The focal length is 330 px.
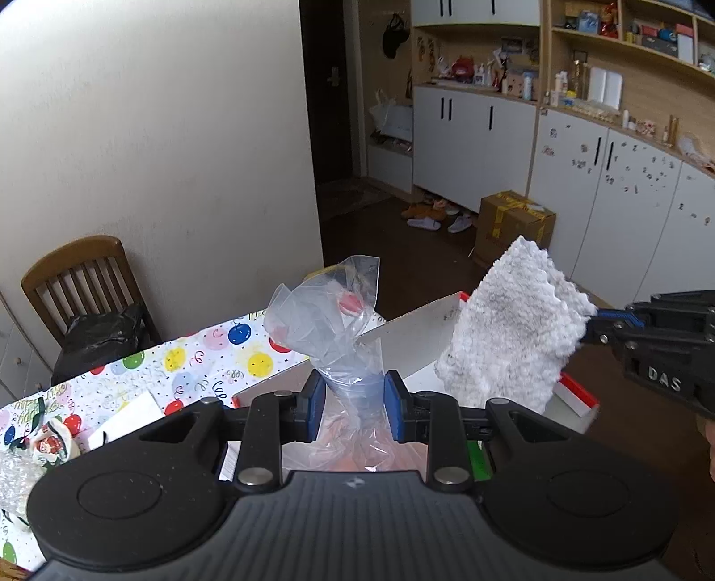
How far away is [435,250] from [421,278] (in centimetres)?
32.5

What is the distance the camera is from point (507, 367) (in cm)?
20.9

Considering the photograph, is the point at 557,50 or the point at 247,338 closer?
the point at 247,338

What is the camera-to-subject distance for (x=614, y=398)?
1.121m

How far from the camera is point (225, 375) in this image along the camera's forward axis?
17.13 inches

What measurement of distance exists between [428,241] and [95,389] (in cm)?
207.2

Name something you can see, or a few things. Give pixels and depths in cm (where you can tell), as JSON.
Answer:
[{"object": "fluffy white cloth", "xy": [509, 330], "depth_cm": 21.3}, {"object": "worktop", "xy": [196, 357], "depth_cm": 45.6}, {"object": "crumpled clear plastic bag", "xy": [330, 322]}]

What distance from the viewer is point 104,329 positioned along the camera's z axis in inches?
33.66

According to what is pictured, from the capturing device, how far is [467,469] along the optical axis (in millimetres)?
61

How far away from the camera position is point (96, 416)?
1.201 ft

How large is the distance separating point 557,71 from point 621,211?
0.839 meters

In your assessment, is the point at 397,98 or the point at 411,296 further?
the point at 397,98

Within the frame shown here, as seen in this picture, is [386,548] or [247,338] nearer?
[386,548]

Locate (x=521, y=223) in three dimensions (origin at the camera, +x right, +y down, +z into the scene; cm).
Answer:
(84.2, -37.6, 151.1)

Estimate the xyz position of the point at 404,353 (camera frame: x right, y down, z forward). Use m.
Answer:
(0.060, 0.066, 0.392)

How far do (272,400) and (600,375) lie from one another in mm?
1659

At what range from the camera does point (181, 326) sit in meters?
1.210

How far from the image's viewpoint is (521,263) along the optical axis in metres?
0.207
